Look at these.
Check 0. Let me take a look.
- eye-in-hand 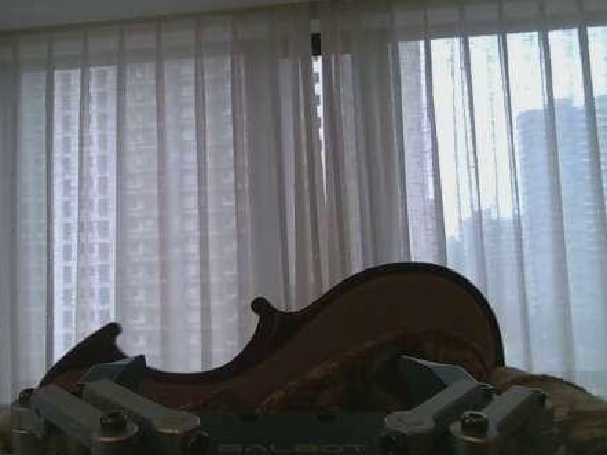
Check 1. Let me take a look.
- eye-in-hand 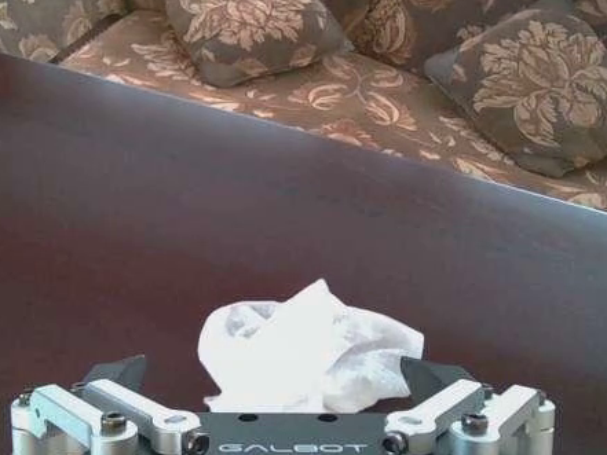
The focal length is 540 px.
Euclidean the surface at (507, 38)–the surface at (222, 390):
3.7 ft
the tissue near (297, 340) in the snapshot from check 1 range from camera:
0.9 ft
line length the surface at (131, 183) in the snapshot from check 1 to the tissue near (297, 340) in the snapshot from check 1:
0.6 ft
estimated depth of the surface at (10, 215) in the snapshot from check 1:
1.1 ft
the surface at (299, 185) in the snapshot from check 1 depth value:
1.3 ft
